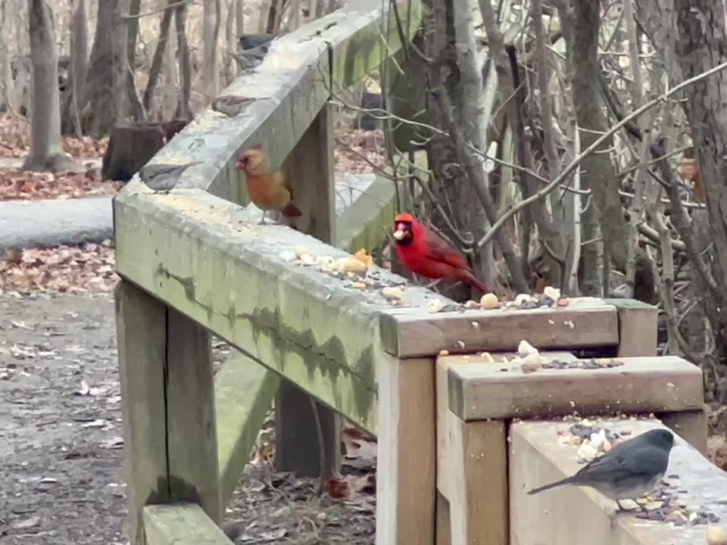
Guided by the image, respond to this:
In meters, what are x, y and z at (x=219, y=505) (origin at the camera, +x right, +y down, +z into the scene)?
(-0.30, 0.48, 3.02)

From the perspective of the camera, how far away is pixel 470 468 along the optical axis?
4.76ft

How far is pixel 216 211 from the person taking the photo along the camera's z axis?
265 cm

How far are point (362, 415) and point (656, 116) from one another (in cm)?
275

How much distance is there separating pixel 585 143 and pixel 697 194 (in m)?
0.70

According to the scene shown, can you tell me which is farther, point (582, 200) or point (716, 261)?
point (582, 200)

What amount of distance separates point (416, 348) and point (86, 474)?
13.0ft

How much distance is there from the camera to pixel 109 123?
2277 cm

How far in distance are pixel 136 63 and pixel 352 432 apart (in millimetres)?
23018

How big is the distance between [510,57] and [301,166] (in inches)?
36.6

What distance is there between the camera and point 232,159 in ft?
10.6

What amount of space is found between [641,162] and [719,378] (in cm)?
181

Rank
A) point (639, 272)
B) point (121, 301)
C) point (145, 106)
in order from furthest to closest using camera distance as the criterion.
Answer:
point (145, 106) > point (639, 272) > point (121, 301)

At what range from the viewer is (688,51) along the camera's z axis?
3.67 meters

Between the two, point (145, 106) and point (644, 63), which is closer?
point (644, 63)

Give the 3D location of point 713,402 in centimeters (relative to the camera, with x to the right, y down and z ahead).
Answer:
(144, 53, 599)

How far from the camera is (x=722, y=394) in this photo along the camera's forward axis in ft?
18.4

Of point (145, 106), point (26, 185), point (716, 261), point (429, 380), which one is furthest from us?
point (145, 106)

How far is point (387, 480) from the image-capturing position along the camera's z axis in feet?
5.52

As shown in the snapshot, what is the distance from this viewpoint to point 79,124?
21.9 metres

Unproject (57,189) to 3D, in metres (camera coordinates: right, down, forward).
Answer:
(-3.31, -0.90, 15.90)

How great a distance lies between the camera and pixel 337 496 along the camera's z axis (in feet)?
16.3

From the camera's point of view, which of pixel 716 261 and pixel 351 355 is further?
pixel 716 261
